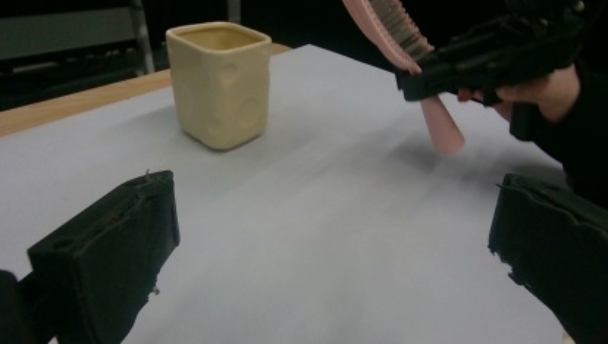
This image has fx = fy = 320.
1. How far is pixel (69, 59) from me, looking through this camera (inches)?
73.3 inches
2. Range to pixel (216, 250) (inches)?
9.7 inches
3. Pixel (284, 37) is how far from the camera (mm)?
1523 millimetres
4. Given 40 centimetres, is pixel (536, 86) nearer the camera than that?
yep
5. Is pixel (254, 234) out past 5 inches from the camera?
yep
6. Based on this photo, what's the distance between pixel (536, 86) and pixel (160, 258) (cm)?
30.9 centimetres
